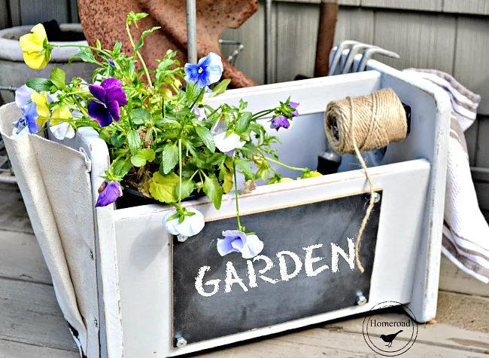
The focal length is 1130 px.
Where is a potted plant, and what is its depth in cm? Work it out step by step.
Pixel: (159, 130)
Endpoints: (23, 57), (319, 175)
Size in the image = sqrt((319 - 23)^2 + (175 - 57)^2) = 319 px
True size ≈ 36.2 cm
Depth = focal length * true size / size in the image = 1130 * 36.2 / 319 = 128.2 cm
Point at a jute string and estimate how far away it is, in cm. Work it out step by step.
Pixel: (365, 133)
Endpoints: (359, 269), (368, 96)
Size in the image = sqrt((368 - 359)^2 + (269 - 96)^2) = 173 px
True size ≈ 21.2 cm
Depth = focal length * true size / size in the image = 1130 * 21.2 / 173 = 138.5 cm
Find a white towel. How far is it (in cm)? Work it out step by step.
Pixel: (460, 183)
Endpoints: (448, 74), (474, 276)
Size in the image = sqrt((474 - 448)^2 + (276 - 74)^2) = 204 px
True size ≈ 27.5 cm
Depth = focal length * true size / size in the image = 1130 * 27.5 / 204 = 152.3 cm
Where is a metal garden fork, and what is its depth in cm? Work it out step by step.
Pixel: (351, 56)
Endpoints: (329, 62), (398, 54)
Size in the image = sqrt((398 - 329)^2 + (62 - 54)^2) = 69 px
True size ≈ 9.6 cm
Depth = focal length * true size / size in the image = 1130 * 9.6 / 69 = 157.2 cm
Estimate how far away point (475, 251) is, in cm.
148.7
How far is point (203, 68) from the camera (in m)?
1.275
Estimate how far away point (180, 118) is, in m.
1.281
